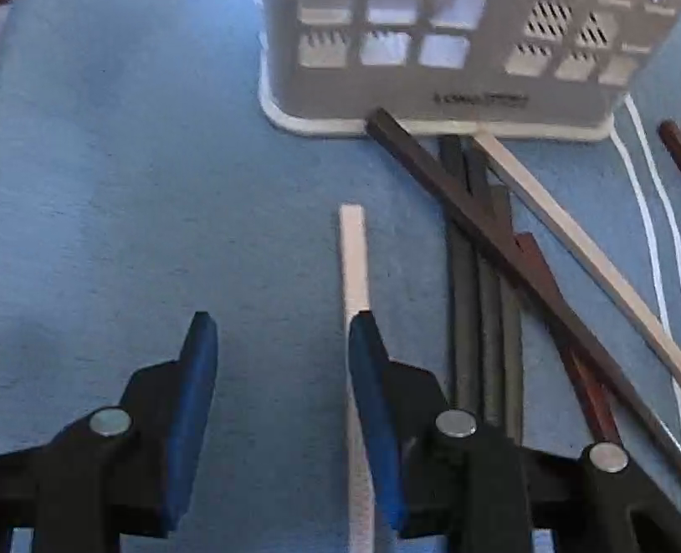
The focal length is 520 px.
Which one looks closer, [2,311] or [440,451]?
[440,451]

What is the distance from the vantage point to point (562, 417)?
5.54 inches

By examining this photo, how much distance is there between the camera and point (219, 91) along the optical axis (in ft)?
0.54

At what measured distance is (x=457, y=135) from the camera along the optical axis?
17.0 cm

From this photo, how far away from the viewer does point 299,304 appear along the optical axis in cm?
14.3

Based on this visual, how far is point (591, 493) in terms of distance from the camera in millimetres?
63

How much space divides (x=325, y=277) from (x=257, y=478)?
0.06 m

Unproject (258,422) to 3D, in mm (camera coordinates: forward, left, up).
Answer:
(131, 21, -39)

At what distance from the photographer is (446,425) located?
0.256 feet

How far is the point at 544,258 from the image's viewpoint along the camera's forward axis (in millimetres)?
156

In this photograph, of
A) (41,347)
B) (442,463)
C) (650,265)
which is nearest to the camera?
(442,463)

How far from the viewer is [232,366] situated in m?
0.14

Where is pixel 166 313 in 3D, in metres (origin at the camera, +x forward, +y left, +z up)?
(0.137, 0.048, -0.011)

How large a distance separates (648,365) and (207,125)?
0.551 ft

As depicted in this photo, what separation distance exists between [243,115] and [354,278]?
66 millimetres

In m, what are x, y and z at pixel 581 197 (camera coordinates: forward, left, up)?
(0.165, -0.085, 0.025)

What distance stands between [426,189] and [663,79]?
0.14m

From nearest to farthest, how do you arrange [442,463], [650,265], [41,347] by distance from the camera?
[442,463] → [41,347] → [650,265]

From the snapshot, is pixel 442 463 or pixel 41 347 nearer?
pixel 442 463

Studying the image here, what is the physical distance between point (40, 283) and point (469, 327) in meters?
0.13

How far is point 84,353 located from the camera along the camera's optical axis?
129mm

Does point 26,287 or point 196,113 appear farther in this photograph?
point 196,113

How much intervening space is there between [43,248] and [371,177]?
10.5 cm
